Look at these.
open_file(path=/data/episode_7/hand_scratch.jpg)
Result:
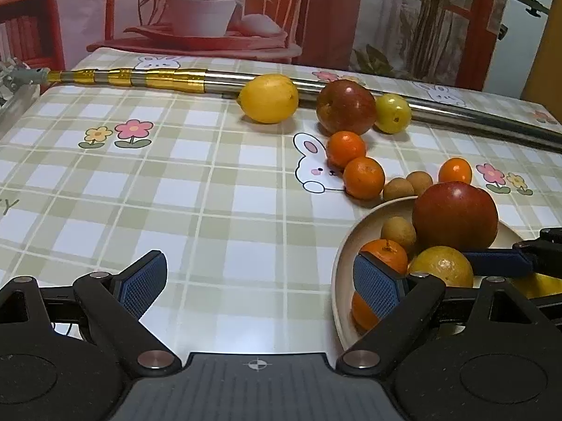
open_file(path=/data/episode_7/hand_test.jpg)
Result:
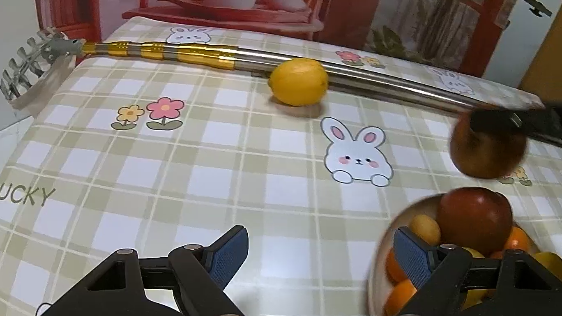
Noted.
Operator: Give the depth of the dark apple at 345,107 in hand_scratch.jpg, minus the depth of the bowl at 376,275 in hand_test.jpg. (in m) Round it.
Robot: 0.15m
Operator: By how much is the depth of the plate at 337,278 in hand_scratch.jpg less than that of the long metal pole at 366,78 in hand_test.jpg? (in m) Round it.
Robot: 0.18m
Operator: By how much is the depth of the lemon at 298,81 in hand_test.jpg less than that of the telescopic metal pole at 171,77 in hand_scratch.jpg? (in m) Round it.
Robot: 0.11m
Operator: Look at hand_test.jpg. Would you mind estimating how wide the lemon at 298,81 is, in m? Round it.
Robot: 0.06m
